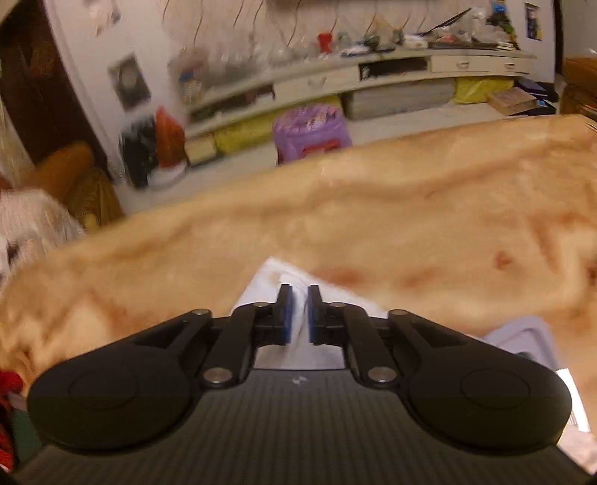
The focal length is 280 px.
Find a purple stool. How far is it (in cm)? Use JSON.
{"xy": [312, 128], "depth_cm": 87.8}
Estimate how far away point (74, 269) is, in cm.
28.9
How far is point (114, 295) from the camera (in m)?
0.23
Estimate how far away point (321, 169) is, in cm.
30.3
